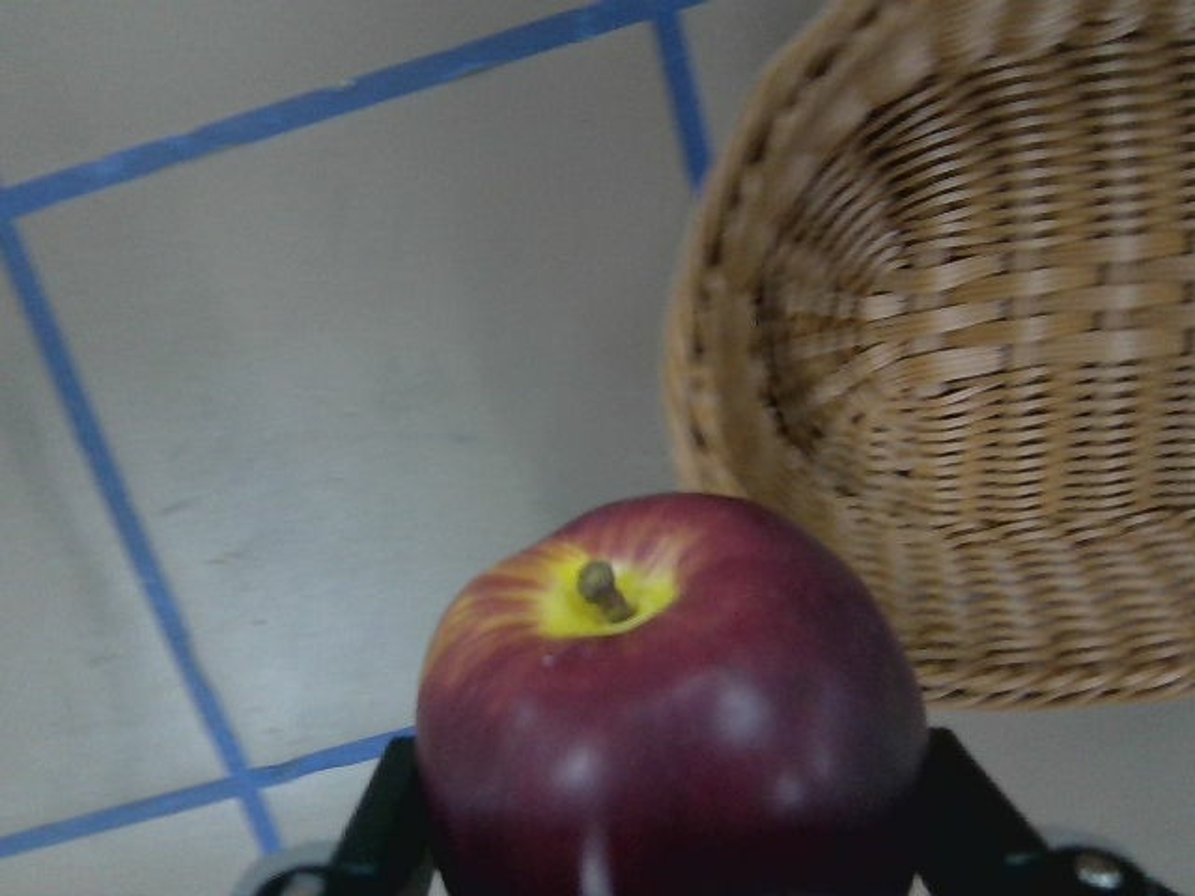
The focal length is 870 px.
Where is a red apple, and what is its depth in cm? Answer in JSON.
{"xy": [669, 699], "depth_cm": 11.7}
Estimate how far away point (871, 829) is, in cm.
11.3
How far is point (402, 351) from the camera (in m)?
0.305
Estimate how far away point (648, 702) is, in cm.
11.6
